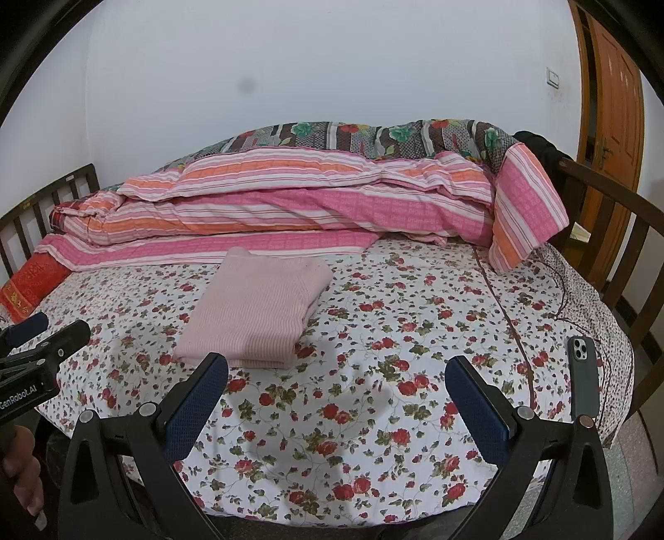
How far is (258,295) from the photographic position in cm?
38.6

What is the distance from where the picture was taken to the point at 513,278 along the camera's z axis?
486 mm

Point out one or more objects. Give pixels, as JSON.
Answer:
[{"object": "phone", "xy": [584, 374]}]

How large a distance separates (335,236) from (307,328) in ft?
0.949

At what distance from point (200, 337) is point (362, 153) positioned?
592 mm

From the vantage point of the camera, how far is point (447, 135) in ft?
1.794

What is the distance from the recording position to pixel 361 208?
0.555 m

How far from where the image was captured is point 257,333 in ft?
1.054

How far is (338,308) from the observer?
414mm

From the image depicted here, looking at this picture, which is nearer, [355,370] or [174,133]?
[355,370]

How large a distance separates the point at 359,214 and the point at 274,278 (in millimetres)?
256

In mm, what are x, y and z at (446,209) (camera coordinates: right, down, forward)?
(258, -172, 547)

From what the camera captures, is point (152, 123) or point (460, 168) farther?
point (152, 123)

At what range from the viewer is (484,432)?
70 millimetres

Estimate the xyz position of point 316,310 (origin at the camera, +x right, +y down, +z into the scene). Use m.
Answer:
(-0.033, 0.044, 0.412)

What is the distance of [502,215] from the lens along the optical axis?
0.474 metres

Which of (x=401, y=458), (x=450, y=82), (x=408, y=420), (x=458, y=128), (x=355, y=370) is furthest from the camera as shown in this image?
(x=450, y=82)

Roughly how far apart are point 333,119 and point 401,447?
0.805 meters
